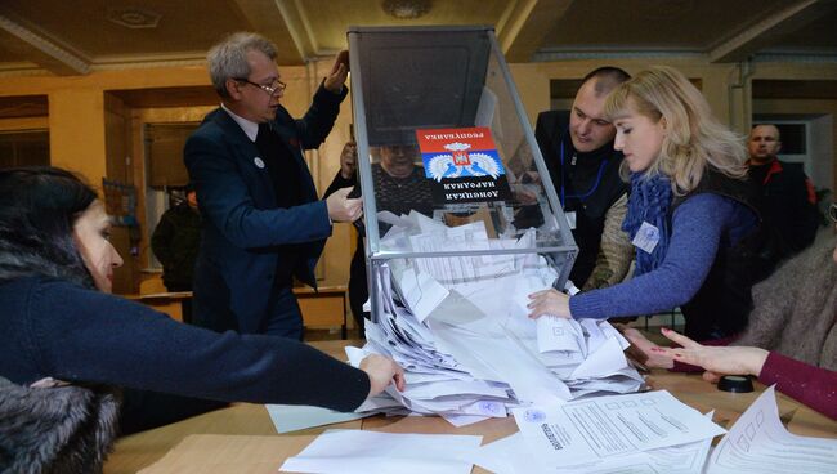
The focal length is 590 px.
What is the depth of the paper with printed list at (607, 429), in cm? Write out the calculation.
Edge pixels: (524, 461), (726, 430)
Actual size: about 25.5 cm
Size in pixels = sqrt((726 - 524)^2 + (461 - 430)^2) = 204 px
Depth = focal length * actual size / size in pixels = 590 * 25.5 / 204 = 73.8 cm
